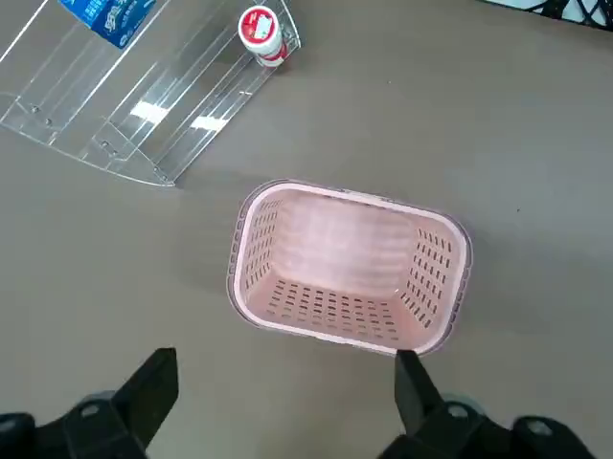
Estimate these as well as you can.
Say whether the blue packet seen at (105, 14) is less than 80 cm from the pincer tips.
Yes
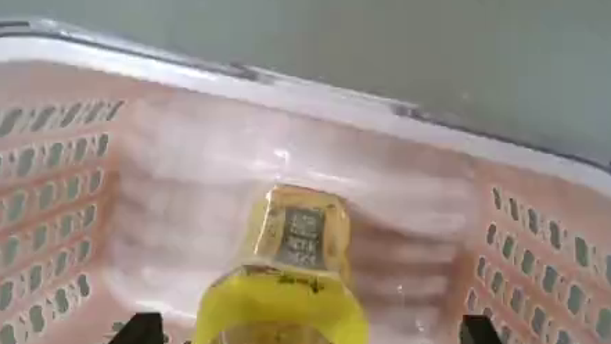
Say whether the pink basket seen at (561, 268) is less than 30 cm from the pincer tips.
Yes
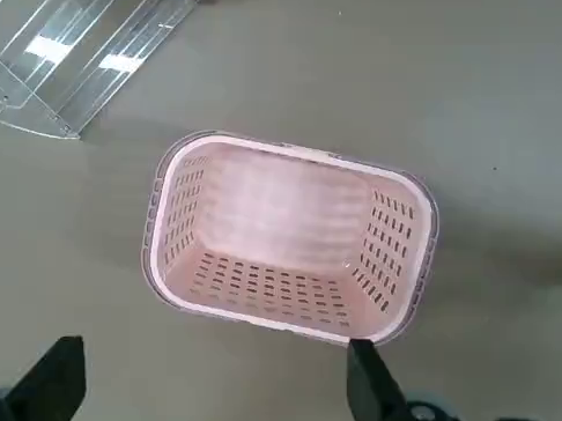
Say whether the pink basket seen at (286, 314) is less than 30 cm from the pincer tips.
No
